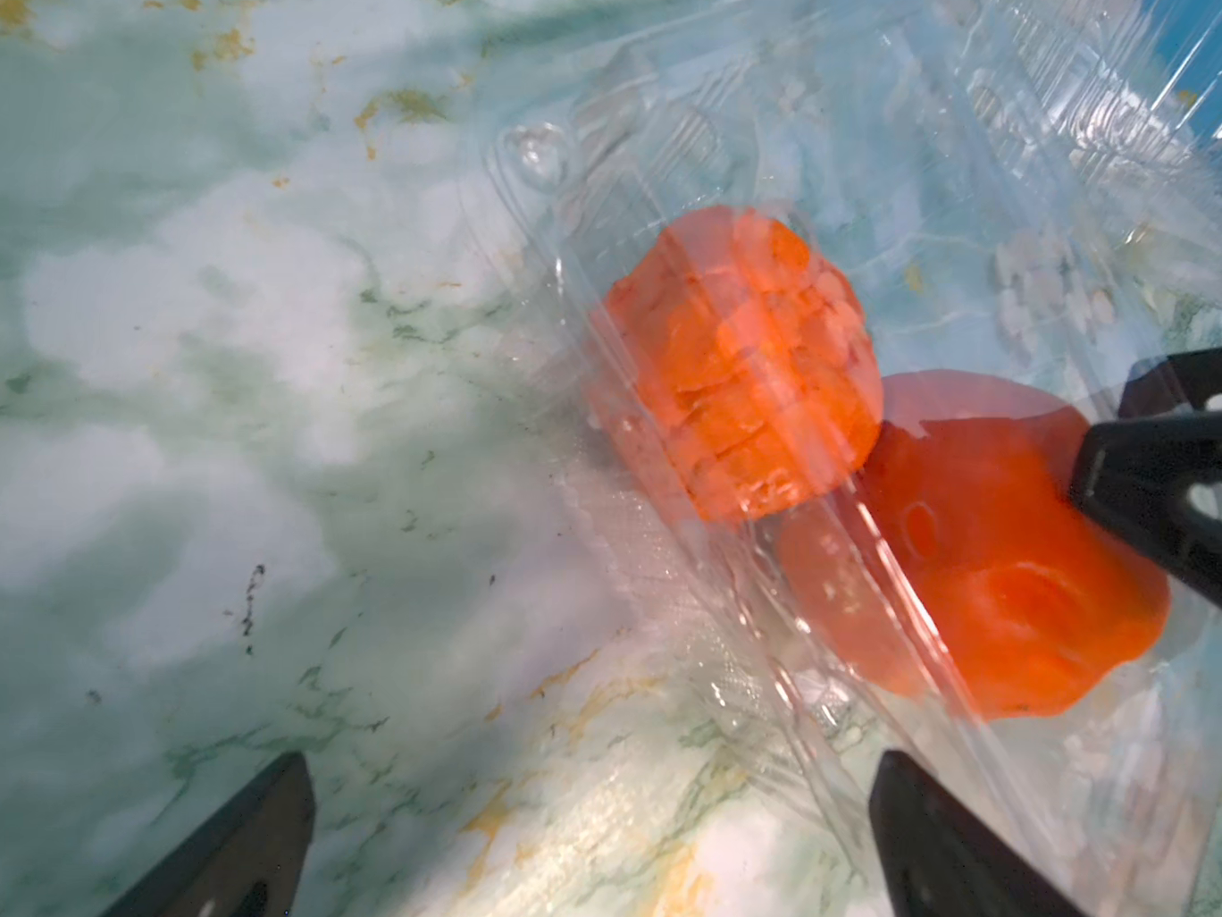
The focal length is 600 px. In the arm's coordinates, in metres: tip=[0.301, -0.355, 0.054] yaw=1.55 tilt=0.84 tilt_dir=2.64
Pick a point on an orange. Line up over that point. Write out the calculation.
Orange: at (745, 429)
Where the gripper would land: (497, 737)
Offset right in the picture ≈ 0.032 m
Offset up in the picture ≈ 0.057 m
Picture right, in the arm's axes = (cos(yaw), sin(yaw)) = (cos(1.55), sin(1.55)) = (0.021, 1.000)
Picture up, in the arm's axes = (-sin(yaw), cos(yaw)) = (-1.000, 0.021)
Move = offset right · picture right + offset up · picture up = 0.032 · (0.021, 1.000) + 0.057 · (-1.000, 0.021) = (-0.056, 0.033) m
New position = tip + move = (0.301, -0.355) + (-0.056, 0.033) = (0.245, -0.322) m
Distance to move = √((-0.056)² + 0.033²) = 0.065 m
Already lined up (within 0.02 m)? 0.065 ≥ 0.02, so no
